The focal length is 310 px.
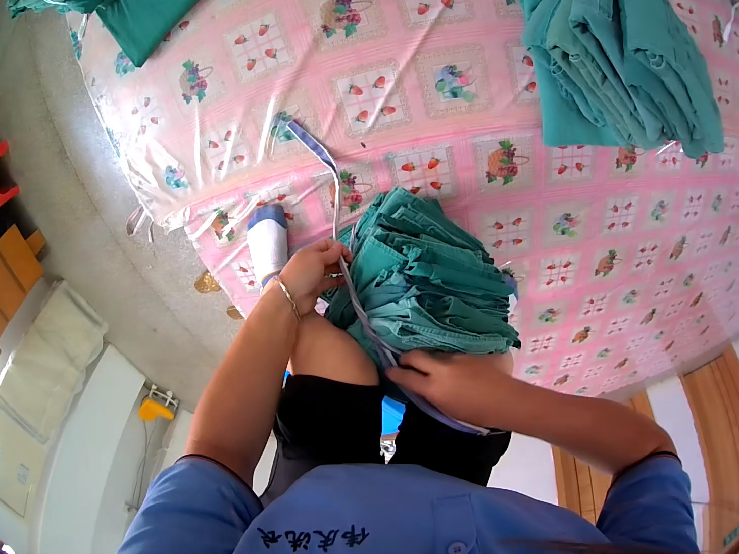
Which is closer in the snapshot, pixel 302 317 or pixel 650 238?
pixel 302 317

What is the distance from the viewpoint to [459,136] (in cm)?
46.6

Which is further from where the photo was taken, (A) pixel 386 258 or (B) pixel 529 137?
(B) pixel 529 137

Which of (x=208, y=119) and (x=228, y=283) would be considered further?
(x=228, y=283)

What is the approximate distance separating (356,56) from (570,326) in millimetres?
893

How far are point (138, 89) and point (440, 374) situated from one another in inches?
28.68

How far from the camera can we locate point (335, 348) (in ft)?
1.139

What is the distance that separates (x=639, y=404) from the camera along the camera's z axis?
69.82 inches

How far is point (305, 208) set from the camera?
1.961 ft

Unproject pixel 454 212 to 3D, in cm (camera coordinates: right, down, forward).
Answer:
(16.4, -12.3, 57.5)

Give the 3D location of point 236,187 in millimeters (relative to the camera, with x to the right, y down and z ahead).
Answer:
(-265, -177, 560)

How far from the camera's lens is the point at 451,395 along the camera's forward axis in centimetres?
27.7

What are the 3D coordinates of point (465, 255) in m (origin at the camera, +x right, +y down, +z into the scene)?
(0.129, -0.028, 0.402)

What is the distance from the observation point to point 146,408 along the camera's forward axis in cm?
221.7

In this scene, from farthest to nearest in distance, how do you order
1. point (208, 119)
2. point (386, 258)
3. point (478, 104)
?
point (208, 119), point (478, 104), point (386, 258)

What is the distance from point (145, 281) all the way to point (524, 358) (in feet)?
5.460

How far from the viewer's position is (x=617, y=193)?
1.614 ft

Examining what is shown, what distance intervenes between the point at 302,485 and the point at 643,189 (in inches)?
31.57

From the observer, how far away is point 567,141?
16.39 inches

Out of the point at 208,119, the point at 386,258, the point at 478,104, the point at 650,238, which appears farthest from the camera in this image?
the point at 650,238

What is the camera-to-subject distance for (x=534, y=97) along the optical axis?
39.5cm

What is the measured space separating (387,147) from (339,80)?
14.2 centimetres

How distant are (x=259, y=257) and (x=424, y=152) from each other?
0.399 m
